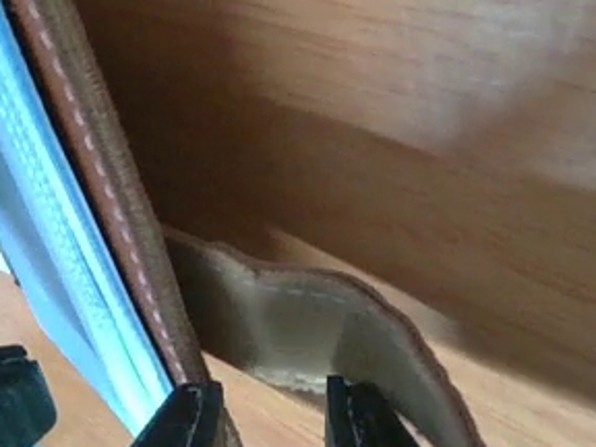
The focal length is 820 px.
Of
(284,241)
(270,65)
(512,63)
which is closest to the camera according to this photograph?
(512,63)

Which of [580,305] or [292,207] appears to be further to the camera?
[292,207]

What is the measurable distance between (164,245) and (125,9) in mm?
32

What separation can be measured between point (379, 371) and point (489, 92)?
0.037 m

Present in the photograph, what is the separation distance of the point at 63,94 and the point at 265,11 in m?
0.027

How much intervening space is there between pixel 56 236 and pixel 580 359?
70 mm

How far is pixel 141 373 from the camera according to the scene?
0.382 feet

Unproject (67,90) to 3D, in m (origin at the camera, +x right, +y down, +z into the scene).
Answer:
(-0.027, -0.016, 0.094)

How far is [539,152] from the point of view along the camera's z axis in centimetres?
7.3

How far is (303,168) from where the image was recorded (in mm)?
99

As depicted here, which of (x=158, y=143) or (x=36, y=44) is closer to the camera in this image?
(x=36, y=44)

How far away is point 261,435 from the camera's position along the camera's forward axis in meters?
0.164

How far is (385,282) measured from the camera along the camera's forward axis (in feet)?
0.334

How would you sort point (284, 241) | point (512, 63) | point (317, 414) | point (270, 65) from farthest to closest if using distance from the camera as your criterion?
point (317, 414) > point (284, 241) > point (270, 65) > point (512, 63)

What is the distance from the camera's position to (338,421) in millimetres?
86

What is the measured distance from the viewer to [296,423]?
147 millimetres

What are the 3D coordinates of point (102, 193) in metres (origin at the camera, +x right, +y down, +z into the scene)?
(-0.024, -0.004, 0.100)

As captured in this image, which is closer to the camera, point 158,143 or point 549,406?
point 549,406

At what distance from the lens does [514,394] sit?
0.097m

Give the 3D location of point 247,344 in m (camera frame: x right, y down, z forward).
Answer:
(-0.007, 0.017, 0.116)

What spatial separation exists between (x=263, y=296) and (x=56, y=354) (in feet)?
0.514

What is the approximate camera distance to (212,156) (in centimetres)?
11.2
